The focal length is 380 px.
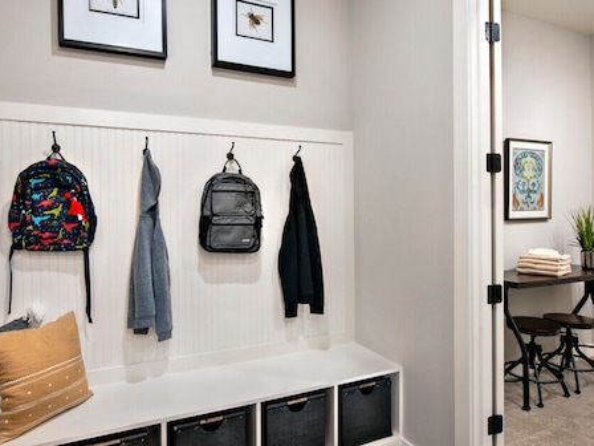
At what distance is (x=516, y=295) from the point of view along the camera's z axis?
3.31m

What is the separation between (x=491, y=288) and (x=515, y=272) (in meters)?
1.50

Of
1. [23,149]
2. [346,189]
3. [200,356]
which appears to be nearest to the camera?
[23,149]

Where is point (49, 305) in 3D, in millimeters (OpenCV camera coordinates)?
(-1284, 430, 1915)

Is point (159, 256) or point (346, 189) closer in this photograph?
point (159, 256)

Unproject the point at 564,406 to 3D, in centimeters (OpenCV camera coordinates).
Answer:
(186, 128, 276)

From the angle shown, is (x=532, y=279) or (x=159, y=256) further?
(x=532, y=279)

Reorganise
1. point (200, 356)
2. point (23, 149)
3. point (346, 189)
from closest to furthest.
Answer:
1. point (23, 149)
2. point (200, 356)
3. point (346, 189)

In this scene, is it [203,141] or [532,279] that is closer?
[203,141]

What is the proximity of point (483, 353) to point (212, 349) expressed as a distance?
146 cm

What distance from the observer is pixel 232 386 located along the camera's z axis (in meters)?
1.99

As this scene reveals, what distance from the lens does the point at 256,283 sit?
2414mm

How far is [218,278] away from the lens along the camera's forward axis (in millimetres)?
2307

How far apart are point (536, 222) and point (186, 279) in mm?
2979

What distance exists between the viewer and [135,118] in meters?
2.09

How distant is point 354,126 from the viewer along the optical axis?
2.68 metres

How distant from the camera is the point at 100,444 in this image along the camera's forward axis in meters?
1.57

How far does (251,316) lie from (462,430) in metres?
1.26

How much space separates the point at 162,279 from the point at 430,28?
195 cm

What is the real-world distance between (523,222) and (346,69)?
1998mm

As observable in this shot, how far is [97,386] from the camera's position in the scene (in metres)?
1.97

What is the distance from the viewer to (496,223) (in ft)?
6.20

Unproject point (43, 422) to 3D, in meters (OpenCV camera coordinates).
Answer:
(-1.09, 0.86, 1.59)
